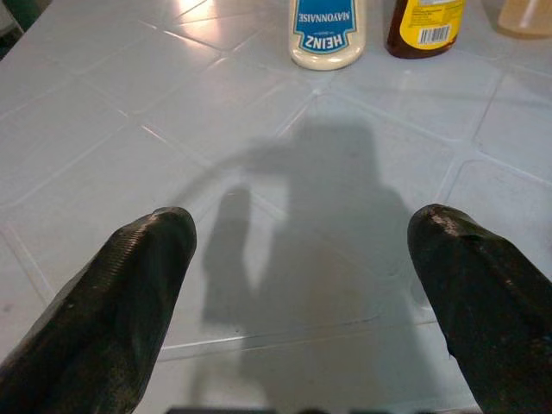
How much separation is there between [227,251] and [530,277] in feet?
0.412

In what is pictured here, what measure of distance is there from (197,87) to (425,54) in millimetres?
175

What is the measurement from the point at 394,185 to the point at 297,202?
0.170 ft

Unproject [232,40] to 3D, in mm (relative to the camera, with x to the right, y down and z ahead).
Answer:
(-44, -154, 324)

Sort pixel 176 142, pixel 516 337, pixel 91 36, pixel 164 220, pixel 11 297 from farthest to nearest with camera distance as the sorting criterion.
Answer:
pixel 91 36 > pixel 176 142 > pixel 11 297 > pixel 164 220 > pixel 516 337

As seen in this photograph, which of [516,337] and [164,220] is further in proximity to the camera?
[164,220]

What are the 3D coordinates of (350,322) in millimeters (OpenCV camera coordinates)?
(28, 46, 139)

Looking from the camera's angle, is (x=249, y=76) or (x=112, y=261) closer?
(x=112, y=261)

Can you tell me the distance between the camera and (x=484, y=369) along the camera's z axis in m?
0.069

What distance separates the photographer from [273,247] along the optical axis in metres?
0.166

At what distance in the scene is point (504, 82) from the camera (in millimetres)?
238

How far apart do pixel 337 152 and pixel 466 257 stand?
13.9 centimetres

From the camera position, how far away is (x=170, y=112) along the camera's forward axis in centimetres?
25.2

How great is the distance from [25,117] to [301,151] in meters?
0.220

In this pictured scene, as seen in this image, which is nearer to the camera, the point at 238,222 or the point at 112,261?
the point at 112,261

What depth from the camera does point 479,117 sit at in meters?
0.215

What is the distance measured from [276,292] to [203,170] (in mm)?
92

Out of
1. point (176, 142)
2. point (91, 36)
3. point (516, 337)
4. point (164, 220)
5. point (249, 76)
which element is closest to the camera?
point (516, 337)

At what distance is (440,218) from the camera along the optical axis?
3.45 inches

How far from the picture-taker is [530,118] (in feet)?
0.691

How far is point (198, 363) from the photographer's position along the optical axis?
13.5 cm

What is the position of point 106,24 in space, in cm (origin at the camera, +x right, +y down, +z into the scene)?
(-19.5, -20.5, 39.2)

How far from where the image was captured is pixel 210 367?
0.439ft
